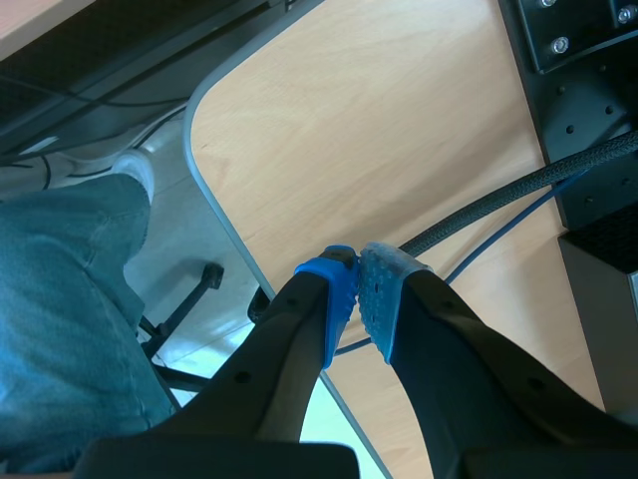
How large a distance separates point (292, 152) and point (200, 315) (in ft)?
3.048

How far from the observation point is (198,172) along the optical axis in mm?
282

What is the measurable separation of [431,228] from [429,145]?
0.200 ft

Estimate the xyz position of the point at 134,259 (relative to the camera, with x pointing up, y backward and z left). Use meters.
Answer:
(-0.033, -1.030, 0.497)

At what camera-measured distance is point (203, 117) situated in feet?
0.880

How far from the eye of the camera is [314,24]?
0.253 m

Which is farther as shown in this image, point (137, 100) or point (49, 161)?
point (49, 161)

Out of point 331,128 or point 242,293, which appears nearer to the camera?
point 331,128

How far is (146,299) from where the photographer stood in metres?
1.074

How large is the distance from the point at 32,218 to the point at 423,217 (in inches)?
21.35

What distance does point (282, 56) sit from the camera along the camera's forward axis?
0.848 ft

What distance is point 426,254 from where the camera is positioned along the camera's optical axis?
0.320 meters

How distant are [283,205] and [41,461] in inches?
20.32

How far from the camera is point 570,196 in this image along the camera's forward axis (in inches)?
11.85

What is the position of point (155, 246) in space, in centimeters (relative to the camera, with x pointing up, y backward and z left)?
(0.1, -102.2, 43.8)

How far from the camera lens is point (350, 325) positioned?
13.27 inches

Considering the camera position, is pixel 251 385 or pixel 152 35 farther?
pixel 152 35
